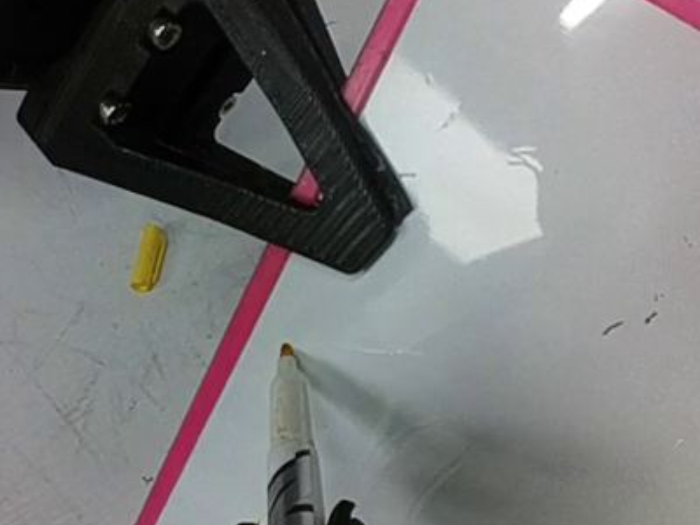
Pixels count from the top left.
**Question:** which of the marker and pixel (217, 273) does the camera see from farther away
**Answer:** pixel (217, 273)

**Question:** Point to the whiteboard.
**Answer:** (588, 350)

